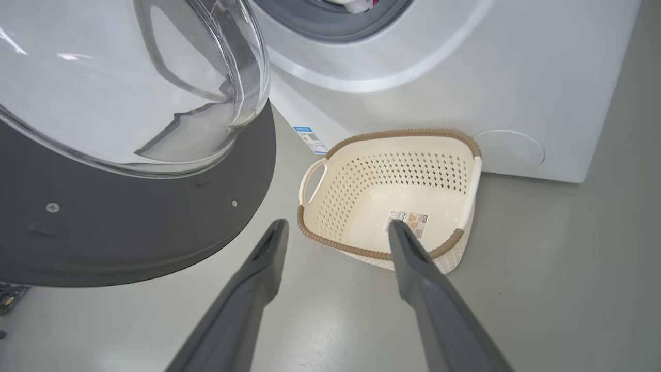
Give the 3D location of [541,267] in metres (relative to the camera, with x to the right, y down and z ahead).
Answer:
(0.317, 0.092, 0.368)

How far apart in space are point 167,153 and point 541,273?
0.510 meters

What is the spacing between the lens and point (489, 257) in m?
0.412

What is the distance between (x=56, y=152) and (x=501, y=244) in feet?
1.794

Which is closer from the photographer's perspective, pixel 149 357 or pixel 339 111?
pixel 339 111

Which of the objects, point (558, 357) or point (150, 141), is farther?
point (558, 357)

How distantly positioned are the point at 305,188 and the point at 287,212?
246 millimetres

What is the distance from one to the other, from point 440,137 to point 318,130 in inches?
12.03

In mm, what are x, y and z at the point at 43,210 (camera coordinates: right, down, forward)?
(-196, 3, 167)

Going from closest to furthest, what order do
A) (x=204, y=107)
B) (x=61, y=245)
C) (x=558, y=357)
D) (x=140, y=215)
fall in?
(x=61, y=245), (x=140, y=215), (x=204, y=107), (x=558, y=357)

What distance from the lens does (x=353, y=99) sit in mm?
462

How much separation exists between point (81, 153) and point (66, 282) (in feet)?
0.324

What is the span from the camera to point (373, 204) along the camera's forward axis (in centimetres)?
58.3

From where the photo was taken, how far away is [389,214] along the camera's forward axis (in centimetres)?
54.3

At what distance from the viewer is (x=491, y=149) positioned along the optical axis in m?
0.401

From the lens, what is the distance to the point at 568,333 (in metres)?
0.316

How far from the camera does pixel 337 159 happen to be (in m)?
0.535

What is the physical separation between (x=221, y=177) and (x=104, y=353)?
0.949 meters

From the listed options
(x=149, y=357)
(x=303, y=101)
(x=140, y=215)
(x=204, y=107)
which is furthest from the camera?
(x=149, y=357)

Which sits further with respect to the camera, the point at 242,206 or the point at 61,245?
the point at 242,206

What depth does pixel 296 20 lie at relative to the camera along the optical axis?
0.403m

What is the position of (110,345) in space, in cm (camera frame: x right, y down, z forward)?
(-72.2, 46.3, 81.2)

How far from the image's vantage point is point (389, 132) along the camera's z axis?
1.525 ft
